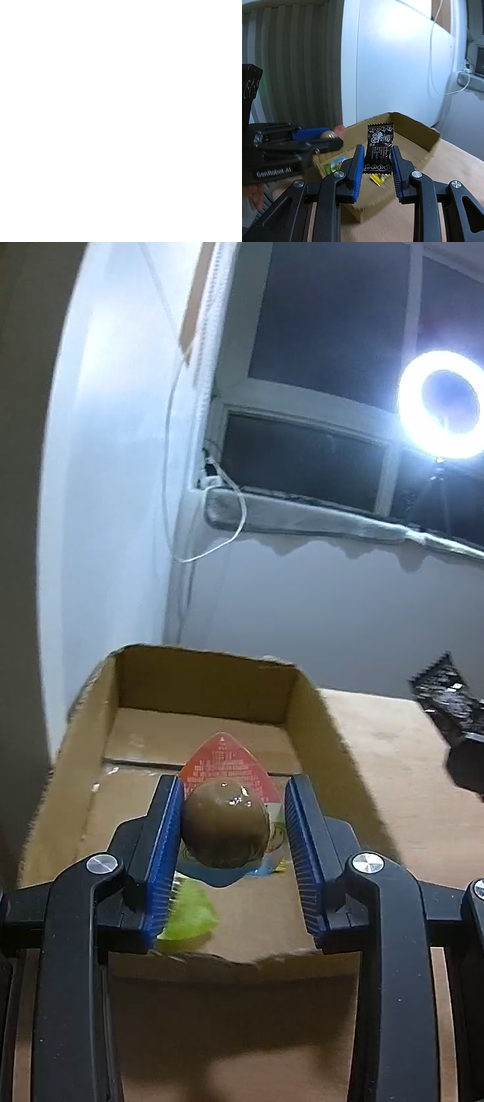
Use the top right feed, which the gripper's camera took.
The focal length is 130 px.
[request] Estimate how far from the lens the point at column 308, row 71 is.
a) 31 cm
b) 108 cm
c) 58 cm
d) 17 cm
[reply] a) 31 cm
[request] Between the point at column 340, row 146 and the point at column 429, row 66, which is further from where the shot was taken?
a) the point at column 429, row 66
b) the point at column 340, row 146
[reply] a) the point at column 429, row 66
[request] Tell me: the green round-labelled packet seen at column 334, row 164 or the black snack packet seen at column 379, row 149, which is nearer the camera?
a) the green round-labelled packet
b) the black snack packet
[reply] b) the black snack packet
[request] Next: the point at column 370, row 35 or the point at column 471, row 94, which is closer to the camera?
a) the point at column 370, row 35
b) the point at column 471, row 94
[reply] a) the point at column 370, row 35
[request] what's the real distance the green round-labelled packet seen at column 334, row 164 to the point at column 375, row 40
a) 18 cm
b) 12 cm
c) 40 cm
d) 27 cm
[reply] d) 27 cm
